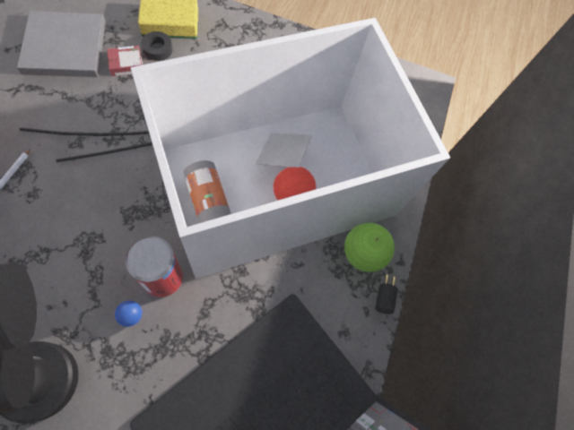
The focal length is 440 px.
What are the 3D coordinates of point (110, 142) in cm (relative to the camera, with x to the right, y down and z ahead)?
(-32.4, -13.3, 80.3)

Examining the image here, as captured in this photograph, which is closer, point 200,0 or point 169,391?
point 169,391

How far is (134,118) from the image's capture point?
82.6 cm

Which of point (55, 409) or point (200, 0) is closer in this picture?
point (55, 409)

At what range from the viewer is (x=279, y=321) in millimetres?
706

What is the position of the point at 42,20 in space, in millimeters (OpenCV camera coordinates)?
(-482, -384, 861)

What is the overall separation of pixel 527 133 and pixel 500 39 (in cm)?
147.4

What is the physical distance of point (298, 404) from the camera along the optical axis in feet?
2.174

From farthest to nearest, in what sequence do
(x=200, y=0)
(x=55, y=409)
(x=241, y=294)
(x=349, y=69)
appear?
(x=200, y=0) > (x=349, y=69) > (x=241, y=294) > (x=55, y=409)

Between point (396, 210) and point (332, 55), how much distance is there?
290 mm

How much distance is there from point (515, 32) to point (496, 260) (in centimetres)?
172.3

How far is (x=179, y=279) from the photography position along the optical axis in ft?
2.281

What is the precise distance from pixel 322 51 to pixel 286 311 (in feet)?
1.394

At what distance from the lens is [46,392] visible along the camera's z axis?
1.984 ft

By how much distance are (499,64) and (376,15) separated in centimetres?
58.0

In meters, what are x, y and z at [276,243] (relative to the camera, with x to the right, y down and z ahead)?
(-0.017, 0.045, 0.700)

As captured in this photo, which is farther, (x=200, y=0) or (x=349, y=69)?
(x=200, y=0)

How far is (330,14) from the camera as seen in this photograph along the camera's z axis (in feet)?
6.287

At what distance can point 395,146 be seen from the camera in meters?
0.725

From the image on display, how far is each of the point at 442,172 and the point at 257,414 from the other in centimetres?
81.9

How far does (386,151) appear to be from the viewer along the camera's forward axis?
759mm

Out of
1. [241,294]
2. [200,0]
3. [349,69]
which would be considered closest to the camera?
[241,294]

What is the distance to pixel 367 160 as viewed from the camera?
0.842 m
